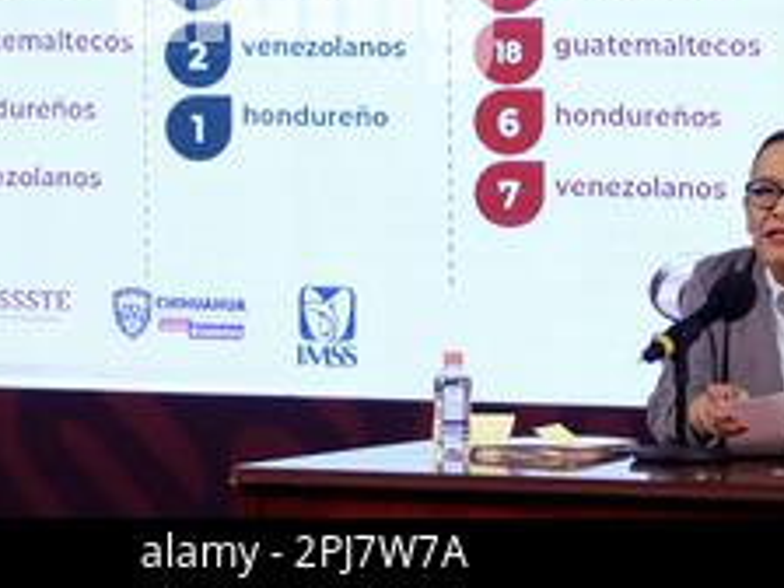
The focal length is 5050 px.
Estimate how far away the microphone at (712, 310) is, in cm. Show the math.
Edge pixels: (644, 362), (752, 262)
Real span parallel to the image plane ≈ 22.1 cm
Apparent span = sqrt((752 - 644)^2 + (362 - 262)^2) = 147 px
Depth = focal length * real span / apparent span = 5050 * 22.1 / 147 = 759.2 cm
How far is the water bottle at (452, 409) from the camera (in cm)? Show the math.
Edge pixels: (452, 348), (452, 469)
Real span parallel to the image plane ≈ 18.5 cm
Apparent span = 469 - 348 = 121 px
Depth = focal length * real span / apparent span = 5050 * 18.5 / 121 = 772.1 cm
